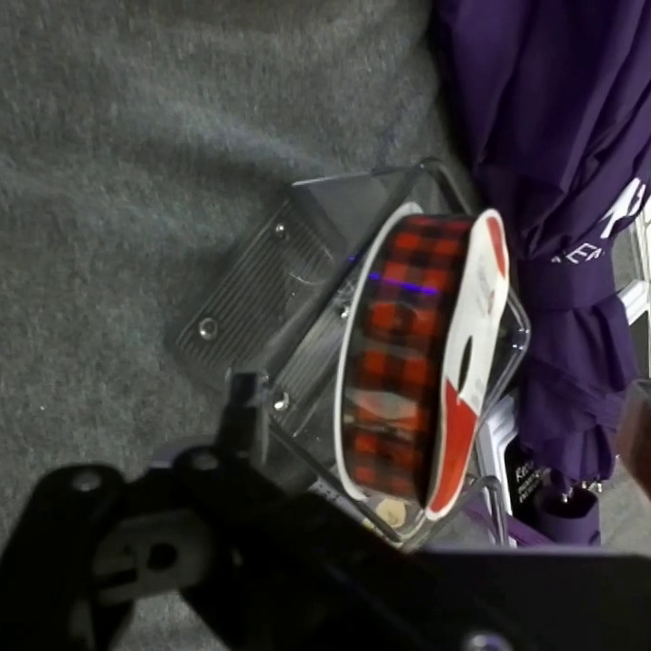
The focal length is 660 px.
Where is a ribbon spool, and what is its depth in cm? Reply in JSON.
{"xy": [404, 408], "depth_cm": 17.3}
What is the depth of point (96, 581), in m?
0.09
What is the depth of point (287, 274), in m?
0.27
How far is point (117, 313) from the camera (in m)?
0.23
